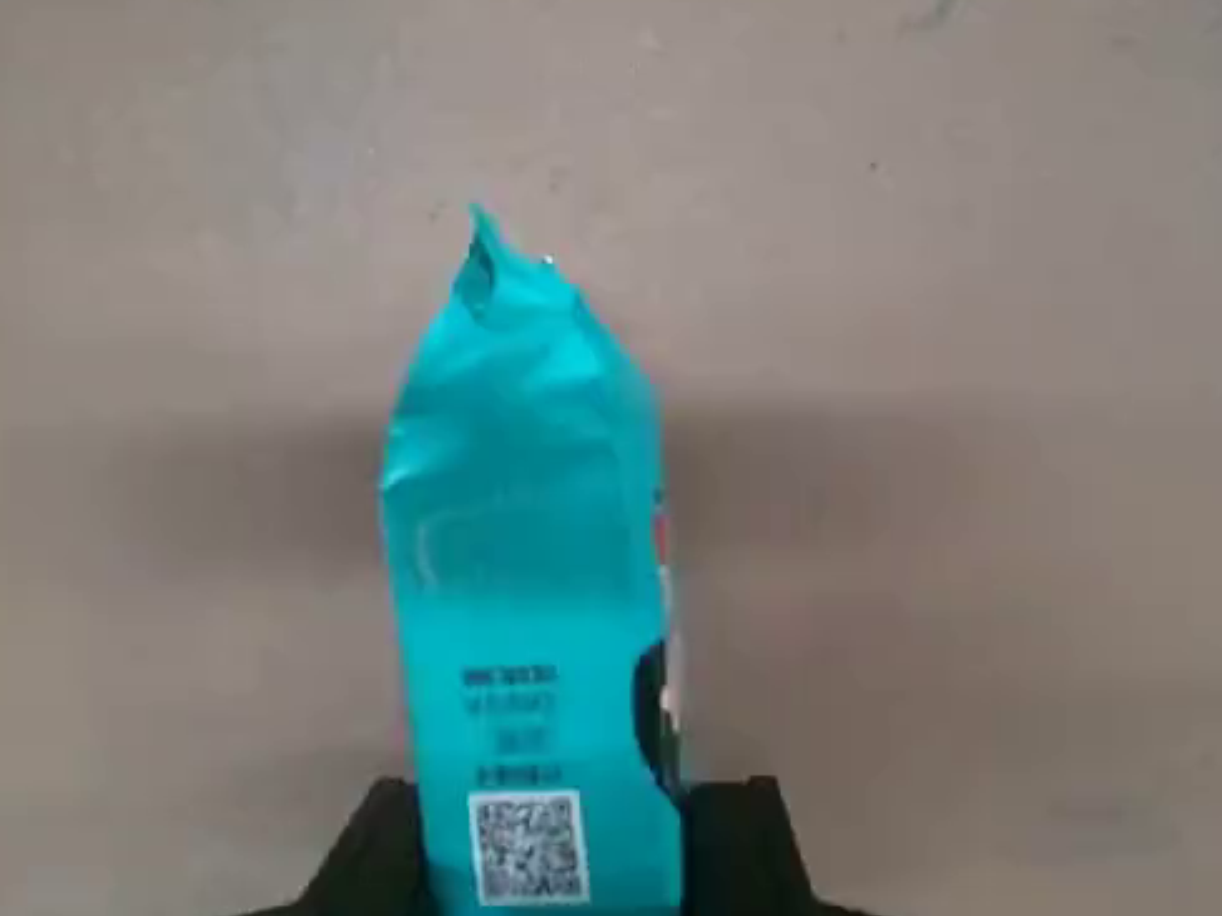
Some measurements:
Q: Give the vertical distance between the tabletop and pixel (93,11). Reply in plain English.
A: It's 0.0 cm up.
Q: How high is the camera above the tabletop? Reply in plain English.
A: The camera is at 19.3 cm.
